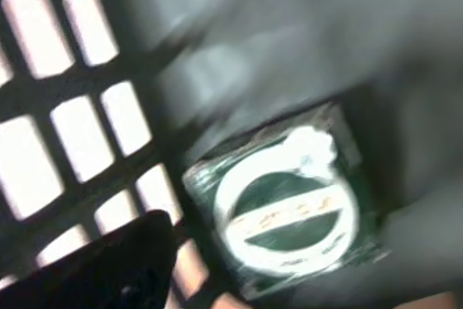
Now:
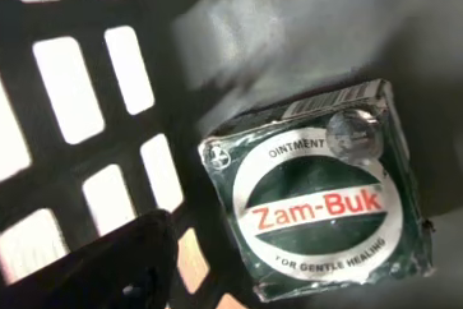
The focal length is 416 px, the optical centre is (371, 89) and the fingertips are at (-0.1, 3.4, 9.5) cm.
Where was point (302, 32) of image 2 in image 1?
[265, 72]
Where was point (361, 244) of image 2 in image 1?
[324, 239]
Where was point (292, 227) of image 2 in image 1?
[268, 231]
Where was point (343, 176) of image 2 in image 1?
[304, 184]
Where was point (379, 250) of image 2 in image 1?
[339, 242]
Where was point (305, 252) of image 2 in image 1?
[277, 253]
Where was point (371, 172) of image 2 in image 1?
[325, 179]
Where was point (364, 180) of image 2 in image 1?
[320, 186]
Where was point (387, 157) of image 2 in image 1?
[337, 165]
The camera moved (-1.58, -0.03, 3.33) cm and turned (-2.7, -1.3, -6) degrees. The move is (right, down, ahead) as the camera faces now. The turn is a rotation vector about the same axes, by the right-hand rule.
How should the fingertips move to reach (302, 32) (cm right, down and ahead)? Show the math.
In image 1: (265, 72)
Lens distortion: small
Without the rotation = (265, 72) rotated by (2.7, 1.3, 6) degrees = (278, 42)
Shift in x = 278 - 302 = -24 px
Pixels from centre = 278 - 371 = -93 px
Depth = (focal length × move right - pixels from centre × move ahead) / shift = (416 × (-1.58) - (-93) × 3.33) / (-24) = (-657.28 - (-309.69)) / (-24) = -347.59 / (-24) = 14.5 cm
Right of the camera = (x - centre x) × depth / focal length = (302 - 371) × 14.5 / 416 = -2.4 cm
Down from the camera = (y - centre y) × depth / focal length = (32 - 89) × 14.5 / 416 = -2.0 cm
From the fingertips = (right, down, depth) - fingertips = (-2.4, -2.0, 14.5) - (-0.1, 3.4, 9.5) = (-2.3, -5.4, 5.0) cm
Between the fingers? no
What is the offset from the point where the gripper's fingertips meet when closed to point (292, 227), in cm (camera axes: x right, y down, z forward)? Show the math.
In image 1: (268, 231)
Lens distortion: small
Without the rotation = (268, 231) rotated by (2.7, 1.3, 6) degrees = (266, 198)
Shift in y = 198 - 227 = -29 px
Pixels from centre = 198 - 89 = 109 px
Depth = (focal length × move down - pixels from centre × move ahead) / shift = (416 × (-0.03) - 109 × 3.33) / (-29) = (-12.48 - 362.97) / (-29) = -375.45 / (-29) = 12.9 cm
Right of the camera = (x - centre x) × depth / focal length = (292 - 371) × 12.9 / 416 = -2.4 cm
Down from the camera = (y - centre y) × depth / focal length = (227 - 89) × 12.9 / 416 = 4.3 cm
From the fingertips = (right, down, depth) - fingertips = (-2.4, 4.3, 12.9) - (-0.1, 3.4, 9.5) = (-2.3, 0.9, 3.4) cm
Between the fingers? no
